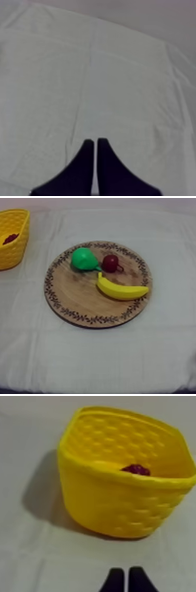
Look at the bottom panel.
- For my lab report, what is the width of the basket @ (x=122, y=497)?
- About 6.7in
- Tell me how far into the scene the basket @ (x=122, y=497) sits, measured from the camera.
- About 13.7in
